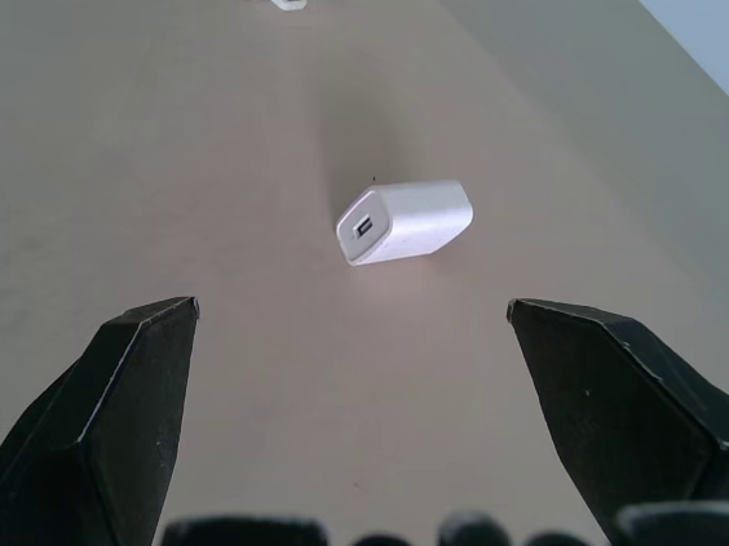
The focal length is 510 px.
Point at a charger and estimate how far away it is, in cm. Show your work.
Location: (406, 223)
Endpoints: (336, 231), (472, 209)
Apparent size = √((472 - 336)² + (231 - 209)²) = 138 px
Physical size ≈ 6.1 cm
Depth = focal length × physical size / apparent size = 510 × 6.1 / 138 = 22.5 cm
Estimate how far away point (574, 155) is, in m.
0.399
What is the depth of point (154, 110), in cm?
22.6
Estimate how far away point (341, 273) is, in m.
0.237
